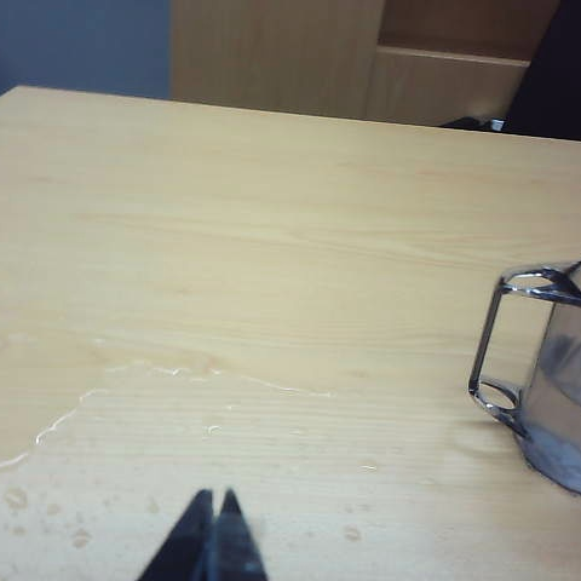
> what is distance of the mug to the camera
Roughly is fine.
26 centimetres
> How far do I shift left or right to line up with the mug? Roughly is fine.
right 15 centimetres
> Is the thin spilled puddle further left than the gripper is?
yes
